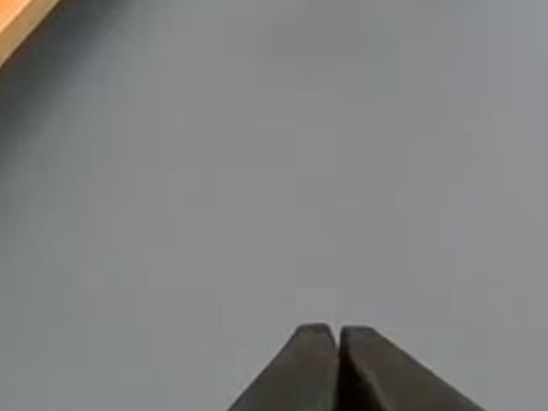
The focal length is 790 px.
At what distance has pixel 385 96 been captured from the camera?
354mm

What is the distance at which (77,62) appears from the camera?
358 mm

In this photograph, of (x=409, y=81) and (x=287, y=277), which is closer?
(x=287, y=277)

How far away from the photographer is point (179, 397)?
0.226 meters

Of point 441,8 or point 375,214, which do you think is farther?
point 441,8

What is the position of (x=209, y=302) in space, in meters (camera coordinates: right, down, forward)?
(-0.021, 0.031, 0.255)

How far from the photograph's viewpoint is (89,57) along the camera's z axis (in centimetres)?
36.2

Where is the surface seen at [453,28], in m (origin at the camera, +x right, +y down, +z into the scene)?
(0.091, -0.090, 0.406)

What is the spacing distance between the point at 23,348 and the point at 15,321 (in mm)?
12

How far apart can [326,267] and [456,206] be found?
0.204ft

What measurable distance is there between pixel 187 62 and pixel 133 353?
16.8 centimetres

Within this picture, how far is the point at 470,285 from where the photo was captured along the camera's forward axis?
27.0 cm

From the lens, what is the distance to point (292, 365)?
90 mm

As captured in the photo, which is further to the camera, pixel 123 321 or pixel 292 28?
pixel 292 28

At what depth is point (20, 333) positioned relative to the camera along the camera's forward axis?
240 millimetres

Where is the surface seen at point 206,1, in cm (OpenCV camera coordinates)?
(-3.5, -10.5, 41.0)

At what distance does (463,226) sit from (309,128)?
7.9 centimetres

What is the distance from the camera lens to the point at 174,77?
35.4cm

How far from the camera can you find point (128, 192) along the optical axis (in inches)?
11.52

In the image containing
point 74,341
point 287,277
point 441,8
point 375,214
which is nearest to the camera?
point 74,341

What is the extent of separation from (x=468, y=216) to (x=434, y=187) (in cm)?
1.9

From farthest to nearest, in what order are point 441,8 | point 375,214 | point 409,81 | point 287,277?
1. point 441,8
2. point 409,81
3. point 375,214
4. point 287,277

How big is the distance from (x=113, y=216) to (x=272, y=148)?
7.3 centimetres
